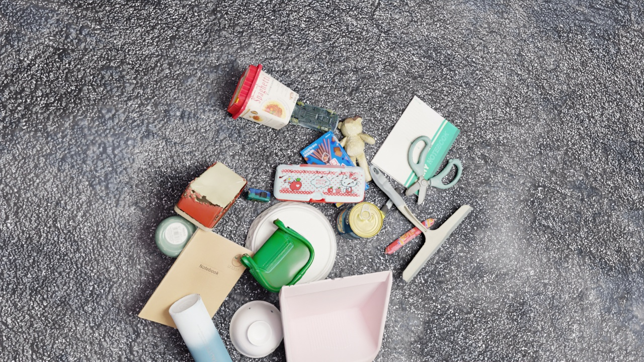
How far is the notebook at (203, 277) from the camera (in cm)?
92.2
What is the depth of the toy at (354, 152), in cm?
107.5
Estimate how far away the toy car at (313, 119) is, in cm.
107.4
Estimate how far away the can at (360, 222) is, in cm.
101.8
